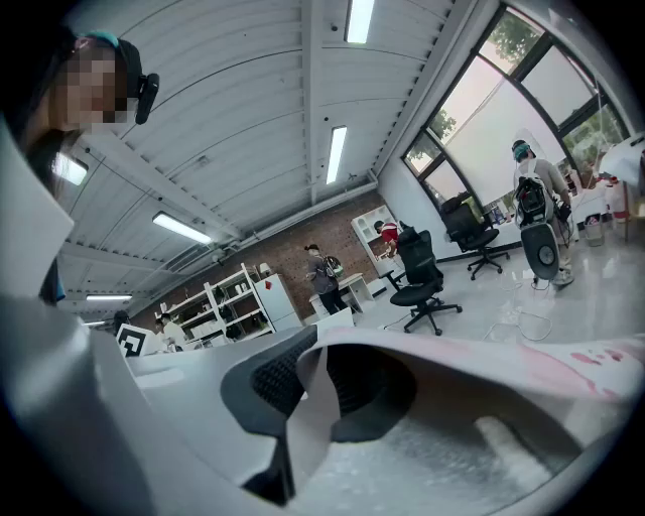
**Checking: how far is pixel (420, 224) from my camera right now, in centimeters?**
Estimated at 303.5 centimeters.

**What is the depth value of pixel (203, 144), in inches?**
Depth: 45.1 inches.

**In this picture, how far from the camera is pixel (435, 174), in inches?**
That's 91.3 inches.

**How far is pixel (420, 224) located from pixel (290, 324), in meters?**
About 3.380 meters apart.

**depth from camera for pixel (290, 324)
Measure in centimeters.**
That's 257.8 centimeters.

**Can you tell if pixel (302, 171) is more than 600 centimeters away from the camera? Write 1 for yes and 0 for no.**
0

